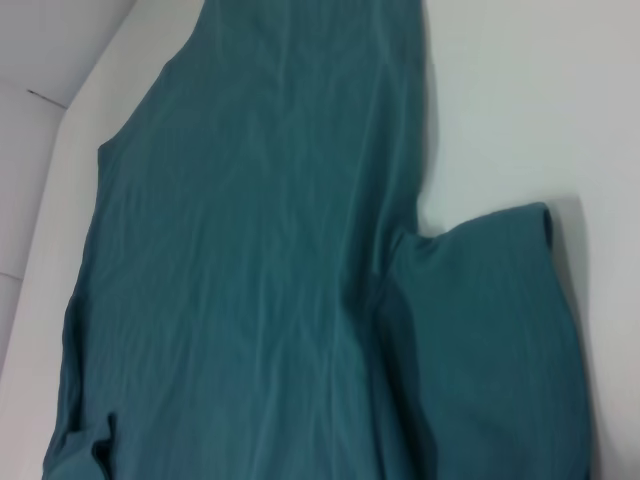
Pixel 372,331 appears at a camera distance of 0.270 m.
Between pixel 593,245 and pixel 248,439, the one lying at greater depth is pixel 248,439.
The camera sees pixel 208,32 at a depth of 0.616 m.
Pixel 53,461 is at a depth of 0.529 m.
